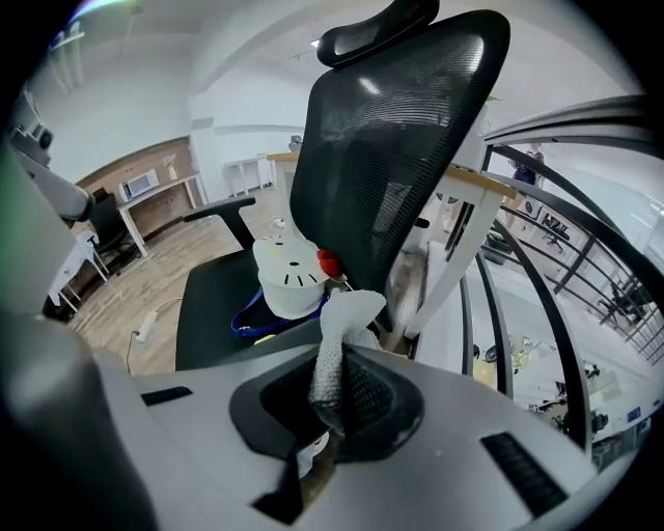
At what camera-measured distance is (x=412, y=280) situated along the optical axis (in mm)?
1025

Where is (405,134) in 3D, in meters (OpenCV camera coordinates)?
(0.095, -0.177, 0.160)

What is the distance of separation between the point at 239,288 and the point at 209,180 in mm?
3111

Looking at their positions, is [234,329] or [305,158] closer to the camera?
[234,329]

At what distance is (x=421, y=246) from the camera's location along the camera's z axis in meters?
1.350

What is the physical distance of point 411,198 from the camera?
0.173 meters

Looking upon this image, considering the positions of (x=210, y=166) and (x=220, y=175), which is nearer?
(x=210, y=166)

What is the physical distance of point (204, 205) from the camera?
41.1 cm

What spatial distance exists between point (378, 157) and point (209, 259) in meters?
1.611

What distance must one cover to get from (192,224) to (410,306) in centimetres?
299.6

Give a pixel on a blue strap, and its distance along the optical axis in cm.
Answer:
(250, 313), 33.2 cm

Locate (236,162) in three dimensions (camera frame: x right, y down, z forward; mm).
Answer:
(-1802, -1945, 2300)

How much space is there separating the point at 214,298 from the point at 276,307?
0.675 feet

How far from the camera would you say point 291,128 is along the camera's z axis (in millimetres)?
3137

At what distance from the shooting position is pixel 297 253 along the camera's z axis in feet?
1.189

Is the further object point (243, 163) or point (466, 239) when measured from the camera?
point (243, 163)

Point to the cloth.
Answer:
[346, 319]

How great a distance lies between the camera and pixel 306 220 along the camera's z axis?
45.5 centimetres

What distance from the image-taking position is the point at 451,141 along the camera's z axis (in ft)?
0.383
